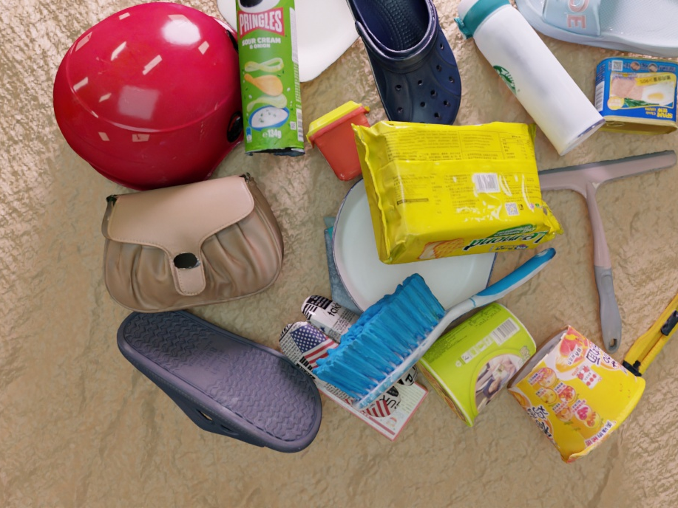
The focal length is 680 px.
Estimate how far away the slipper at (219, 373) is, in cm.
81.0
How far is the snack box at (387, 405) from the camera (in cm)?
84.3
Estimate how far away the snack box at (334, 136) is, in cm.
81.3
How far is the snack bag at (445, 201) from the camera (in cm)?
77.4
